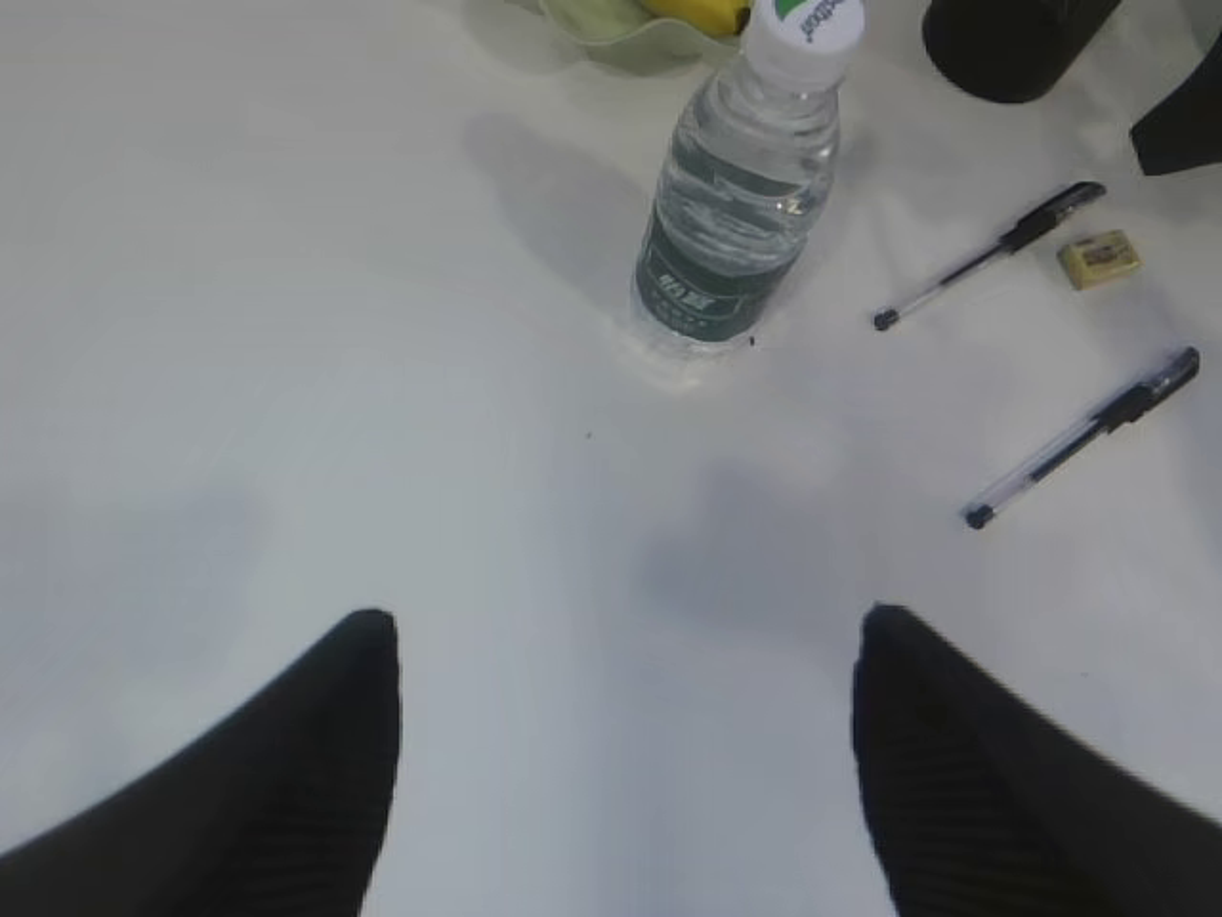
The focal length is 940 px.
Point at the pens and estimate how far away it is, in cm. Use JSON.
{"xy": [991, 256], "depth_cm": 45.8}
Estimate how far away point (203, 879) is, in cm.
6.7
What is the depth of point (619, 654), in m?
0.37
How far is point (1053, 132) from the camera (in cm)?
49.4
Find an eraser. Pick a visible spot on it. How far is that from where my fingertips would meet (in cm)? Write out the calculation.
Where the fingertips would meet: at (629, 674), depth ≈ 12.0 cm
Eraser: at (1096, 258), depth ≈ 45.6 cm
Ahead = object depth − fingertip depth = 45.6 − 12.0 = 33.6 cm
Right of the fingertips ≈ 23.1 cm
Down from the fingertips ≈ -11.3 cm
Straight-line distance = √(ahead² + right² + down²) = √(33.6² + 23.1² + (-11.3)²) = 42.3 cm
